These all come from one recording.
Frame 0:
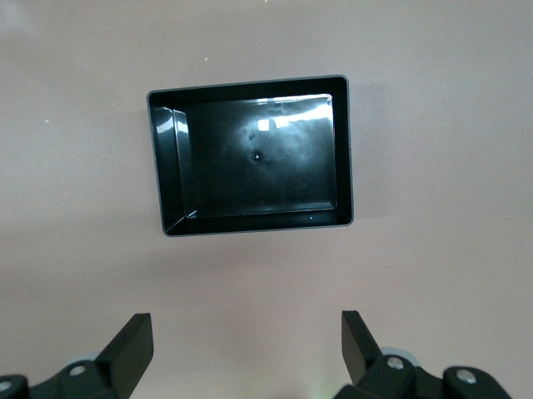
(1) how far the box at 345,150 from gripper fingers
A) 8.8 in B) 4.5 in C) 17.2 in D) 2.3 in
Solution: C
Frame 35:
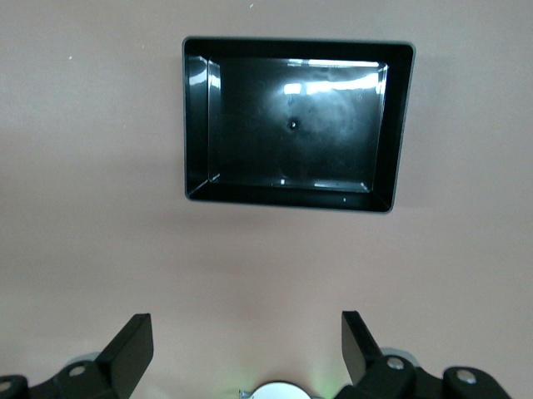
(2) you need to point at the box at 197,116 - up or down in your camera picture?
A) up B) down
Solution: A
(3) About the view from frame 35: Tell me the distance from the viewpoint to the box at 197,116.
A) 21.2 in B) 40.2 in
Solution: A
